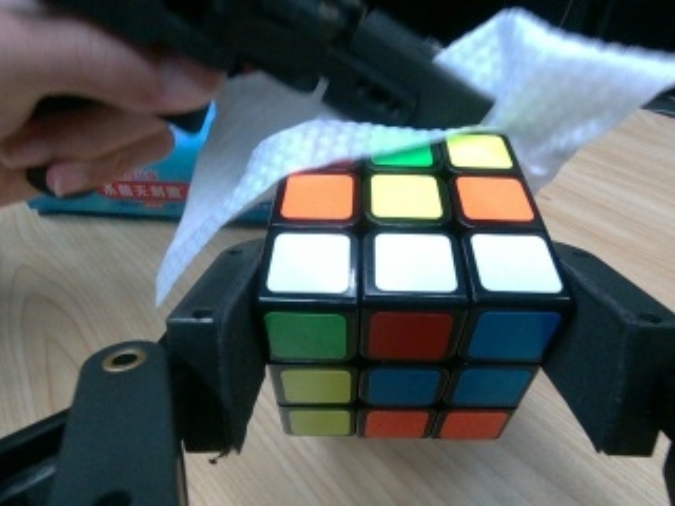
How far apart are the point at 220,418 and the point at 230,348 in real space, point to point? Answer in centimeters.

approx. 1.2 cm

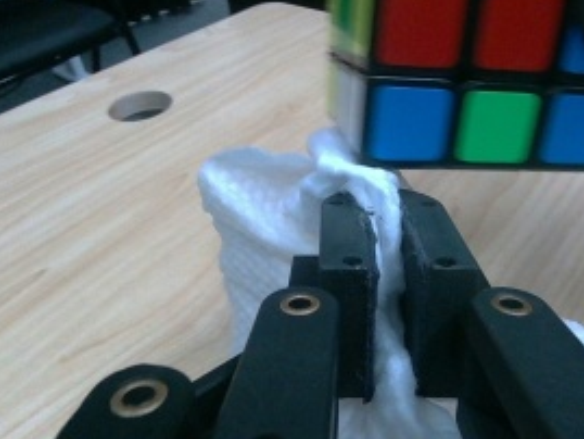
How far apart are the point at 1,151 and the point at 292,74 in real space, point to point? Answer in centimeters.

approx. 22.6 cm

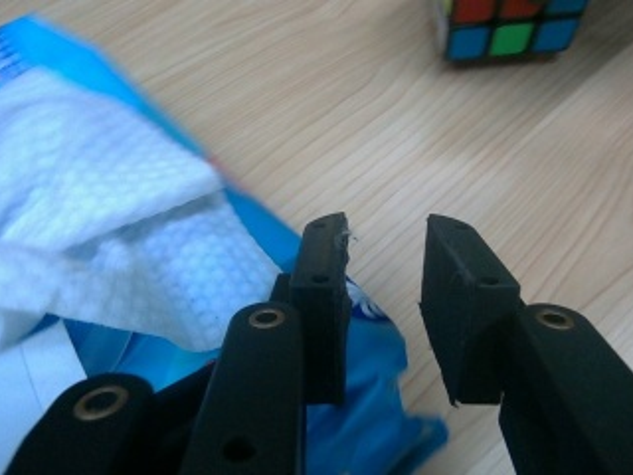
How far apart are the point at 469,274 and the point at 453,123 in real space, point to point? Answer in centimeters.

approx. 12.7 cm

